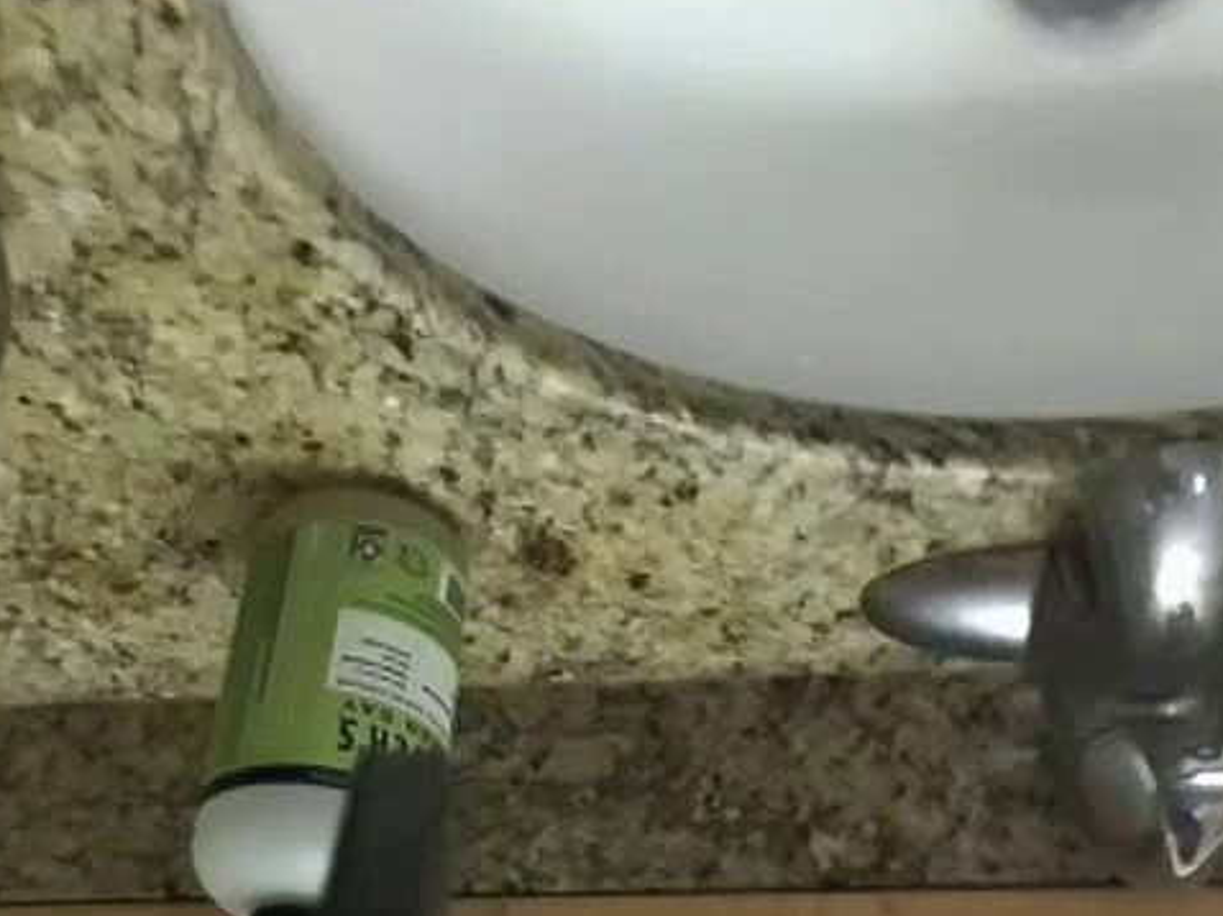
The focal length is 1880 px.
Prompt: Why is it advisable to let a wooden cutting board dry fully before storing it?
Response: Drying it fully helps to prevent mould and warping.

Prompt: How wide does the green soap bottle at pixel (344, 679) measure? A rough figure will do.
Response: 0.07 metres.

Prompt: longest dimension the green soap bottle at pixel (344, 679)
A rough figure will do.
Response: 0.13 metres.

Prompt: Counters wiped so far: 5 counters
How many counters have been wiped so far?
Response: 5 counters

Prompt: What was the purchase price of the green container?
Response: The photo does not allow me to tell what the green container cost.

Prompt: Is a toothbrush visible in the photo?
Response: No, none is visible.

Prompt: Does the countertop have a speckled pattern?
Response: Yes, it is speckled.

